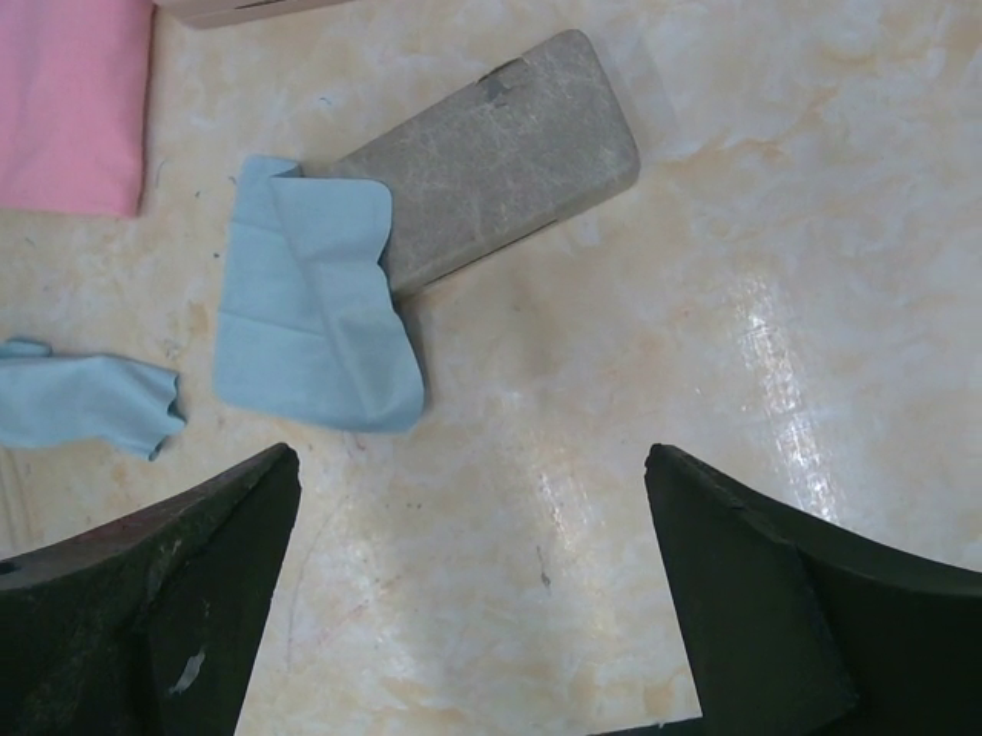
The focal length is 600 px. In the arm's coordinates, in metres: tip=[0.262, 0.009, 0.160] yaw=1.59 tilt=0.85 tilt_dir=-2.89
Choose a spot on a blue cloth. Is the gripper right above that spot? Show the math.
Blue cloth: pixel (312, 345)
Where the gripper would land: (557, 398)
Offset right in the picture: about -0.132 m
Offset up in the picture: about 0.024 m
Picture right, in the arm's axes = (cos(yaw), sin(yaw)) = (cos(1.59), sin(1.59)) = (-0.019, 1.000)
Picture up, in the arm's axes = (-sin(yaw), cos(yaw)) = (-1.000, -0.019)
Move = offset right * picture right + offset up * picture up = -0.132 * (-0.019, 1.000) + 0.024 * (-1.000, -0.019) = (-0.021, -0.132) m
New position = tip + move = (0.262, 0.009) + (-0.021, -0.132) = (0.241, -0.123) m
Distance to move = sqrt((-0.021)^2 + (-0.132)^2) = 0.134 m
Lined up (within 0.02 m)? 0.134 >= 0.02, so no
